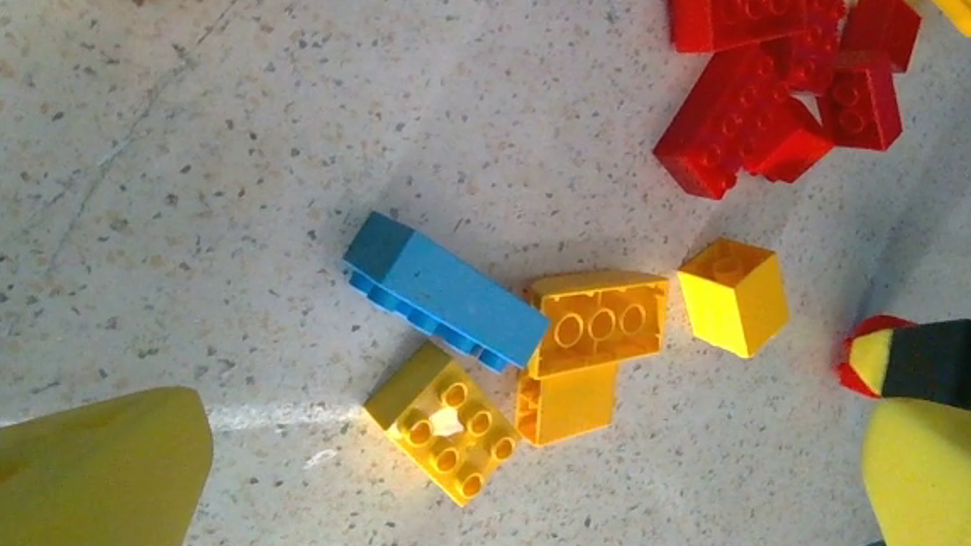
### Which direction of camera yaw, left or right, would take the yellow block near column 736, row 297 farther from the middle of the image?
Left

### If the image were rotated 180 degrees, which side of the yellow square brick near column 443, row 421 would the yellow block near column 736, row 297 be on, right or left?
Left

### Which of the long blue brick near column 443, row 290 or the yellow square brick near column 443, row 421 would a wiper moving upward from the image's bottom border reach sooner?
The yellow square brick

